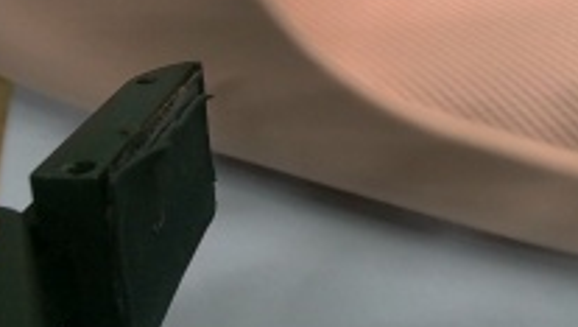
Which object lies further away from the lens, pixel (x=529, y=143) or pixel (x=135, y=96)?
Pixel (x=529, y=143) is further away.
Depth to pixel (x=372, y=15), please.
About 13.8 cm.
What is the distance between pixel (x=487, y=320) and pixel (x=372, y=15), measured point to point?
Looks like 7.2 cm.
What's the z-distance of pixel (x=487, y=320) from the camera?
12.7 cm, roughly.
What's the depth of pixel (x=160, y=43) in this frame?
12.9 cm.
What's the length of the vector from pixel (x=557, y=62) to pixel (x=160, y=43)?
Roughly 8.3 cm.
